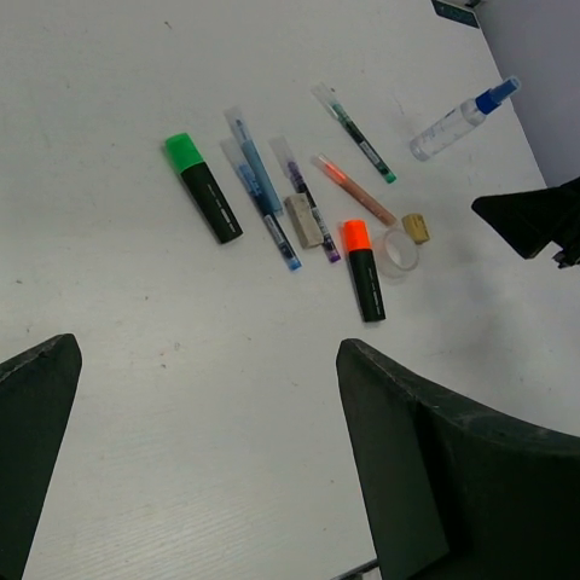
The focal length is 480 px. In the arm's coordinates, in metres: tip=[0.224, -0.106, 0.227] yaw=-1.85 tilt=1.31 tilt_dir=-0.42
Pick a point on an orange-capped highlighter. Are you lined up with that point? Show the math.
Orange-capped highlighter: pixel (354, 232)
Spot straight below the gripper: (75, 423)
Gap right in the picture ≈ 0.249 m
Gap up in the picture ≈ 0.201 m
Picture right, in the arm's axes = (cos(yaw), sin(yaw)) = (cos(-1.85), sin(-1.85)) = (-0.276, -0.961)
Picture up, in the arm's axes = (-sin(yaw), cos(yaw)) = (0.961, -0.276)
Move = gap right × picture right + gap up × picture up = 0.249 × (-0.276, -0.961) + 0.201 × (0.961, -0.276) = (0.124, -0.295) m
Goal = tip + move = (0.224, -0.106) + (0.124, -0.295) = (0.348, -0.401) m
Length of the move = √(0.124² + (-0.295)²) = 0.320 m
Lined up (within 0.02 m)? 0.320 ≥ 0.02, so no
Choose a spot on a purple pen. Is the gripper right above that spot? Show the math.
Purple pen: pixel (278, 144)
Spot straight below the gripper: (75, 423)
Gap right in the picture ≈ 0.168 m
Gap up in the picture ≈ 0.291 m
Picture right, in the arm's axes = (cos(yaw), sin(yaw)) = (cos(-1.85), sin(-1.85)) = (-0.276, -0.961)
Picture up, in the arm's axes = (-sin(yaw), cos(yaw)) = (0.961, -0.276)
Move = gap right × picture right + gap up × picture up = 0.168 × (-0.276, -0.961) + 0.291 × (0.961, -0.276) = (0.233, -0.242) m
Goal = tip + move = (0.224, -0.106) + (0.233, -0.242) = (0.457, -0.348) m
Length of the move = √(0.233² + (-0.242)²) = 0.336 m
Lined up (within 0.02 m)? 0.336 ≥ 0.02, so no
